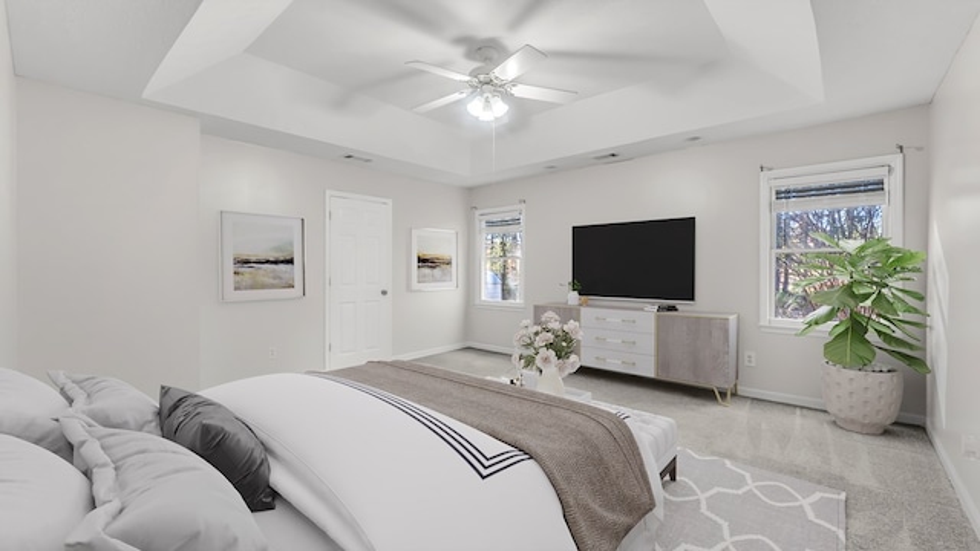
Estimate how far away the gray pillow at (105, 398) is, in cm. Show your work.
Opposite edges: (53, 384), (157, 402)
Actual span ~ 31.6 cm
Apparent span = sqrt((157 - 53)**2 + (402 - 384)**2) = 106 px
Focal length ~ 450 px
Distance from the camera = focal length * actual span / apparent span = 450 * 31.6 / 106 = 134.2 cm
